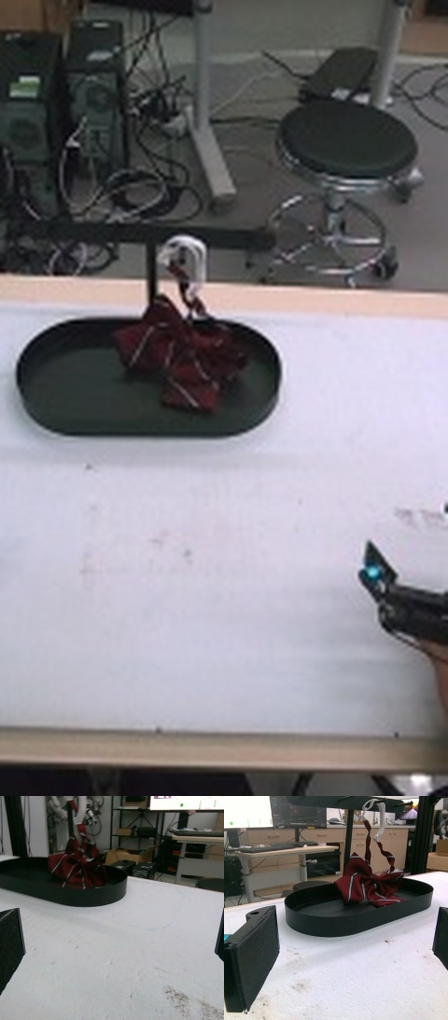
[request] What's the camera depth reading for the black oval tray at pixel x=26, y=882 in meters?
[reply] Approx. 0.33 m.
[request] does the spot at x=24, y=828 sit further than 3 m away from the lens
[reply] No.
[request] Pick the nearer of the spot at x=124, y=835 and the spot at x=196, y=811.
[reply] The spot at x=196, y=811.
